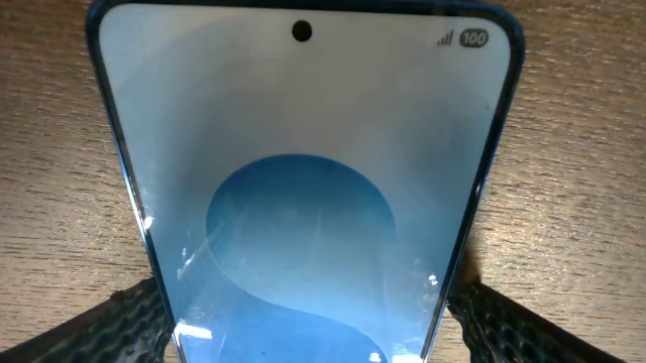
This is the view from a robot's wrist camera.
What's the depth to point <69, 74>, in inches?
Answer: I'd estimate 2.8 in.
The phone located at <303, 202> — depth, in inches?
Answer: 2.9 in or so.
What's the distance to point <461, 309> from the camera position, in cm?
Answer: It's about 9.8 cm away.
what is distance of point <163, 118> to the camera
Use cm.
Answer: Close to 6.6 cm.
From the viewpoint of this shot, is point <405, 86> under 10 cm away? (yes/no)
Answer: yes
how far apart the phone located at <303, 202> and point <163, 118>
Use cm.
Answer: My estimate is 3.4 cm.
